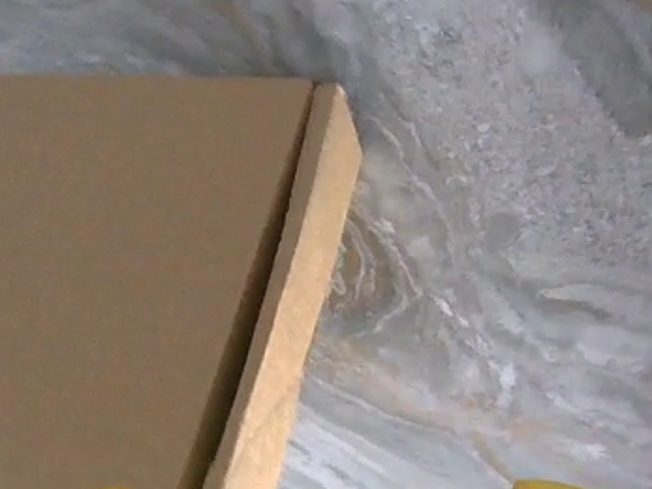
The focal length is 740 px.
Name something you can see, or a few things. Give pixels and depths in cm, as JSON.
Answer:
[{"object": "narrow side strip", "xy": [279, 337], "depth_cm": 20.1}]

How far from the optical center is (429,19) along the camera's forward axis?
0.747 feet

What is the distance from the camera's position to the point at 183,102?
0.23m

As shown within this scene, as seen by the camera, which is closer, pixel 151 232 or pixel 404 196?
pixel 151 232

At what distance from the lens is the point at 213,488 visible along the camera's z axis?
0.577 feet

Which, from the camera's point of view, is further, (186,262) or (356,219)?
(356,219)

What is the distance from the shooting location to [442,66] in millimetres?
230

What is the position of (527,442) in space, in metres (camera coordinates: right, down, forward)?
(0.069, 0.068, 0.252)

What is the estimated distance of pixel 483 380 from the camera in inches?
10.01

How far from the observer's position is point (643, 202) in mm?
212

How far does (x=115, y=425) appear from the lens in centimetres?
18.5

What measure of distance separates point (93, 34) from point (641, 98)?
208 millimetres

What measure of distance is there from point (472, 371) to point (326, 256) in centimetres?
6.6

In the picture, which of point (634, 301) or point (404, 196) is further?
point (404, 196)

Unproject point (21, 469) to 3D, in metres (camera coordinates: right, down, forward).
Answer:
(-0.078, 0.057, 0.185)

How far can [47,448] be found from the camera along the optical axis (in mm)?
186

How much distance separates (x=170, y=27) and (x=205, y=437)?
164 mm
